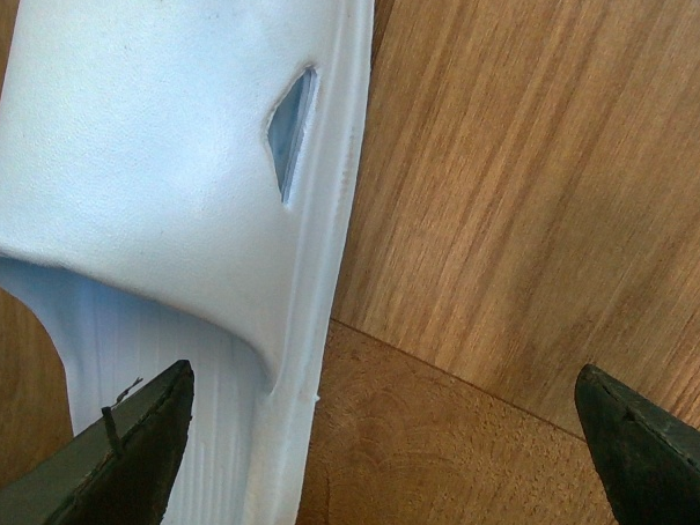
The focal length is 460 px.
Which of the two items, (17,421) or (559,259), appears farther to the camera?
(17,421)

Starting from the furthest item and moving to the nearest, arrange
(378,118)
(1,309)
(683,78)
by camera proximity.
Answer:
(1,309)
(378,118)
(683,78)

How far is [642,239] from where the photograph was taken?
0.338 feet

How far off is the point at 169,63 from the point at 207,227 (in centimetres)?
3.1

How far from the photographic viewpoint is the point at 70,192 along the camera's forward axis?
0.260 ft

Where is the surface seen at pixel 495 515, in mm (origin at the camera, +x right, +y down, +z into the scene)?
(41, 71, 127)

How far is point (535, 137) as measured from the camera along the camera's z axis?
107 millimetres

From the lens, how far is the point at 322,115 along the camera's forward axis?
0.10 meters

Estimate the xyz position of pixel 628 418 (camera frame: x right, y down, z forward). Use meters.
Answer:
(0.051, 0.028, 0.083)

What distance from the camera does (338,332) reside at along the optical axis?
0.441ft

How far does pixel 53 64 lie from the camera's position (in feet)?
0.27

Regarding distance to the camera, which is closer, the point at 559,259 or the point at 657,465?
the point at 657,465

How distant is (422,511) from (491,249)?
0.08m

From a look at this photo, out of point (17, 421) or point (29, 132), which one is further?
point (17, 421)

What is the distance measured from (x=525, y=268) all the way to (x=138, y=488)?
0.09 m

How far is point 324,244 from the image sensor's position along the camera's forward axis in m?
0.12

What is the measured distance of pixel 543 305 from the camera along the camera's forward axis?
113mm

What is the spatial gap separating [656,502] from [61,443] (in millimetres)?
209

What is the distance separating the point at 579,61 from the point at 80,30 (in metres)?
0.10

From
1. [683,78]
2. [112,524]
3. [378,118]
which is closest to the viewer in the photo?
[112,524]

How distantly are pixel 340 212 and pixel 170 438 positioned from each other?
64mm

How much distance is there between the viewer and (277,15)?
91mm

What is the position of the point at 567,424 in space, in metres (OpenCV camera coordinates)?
(0.055, 0.041, 0.116)
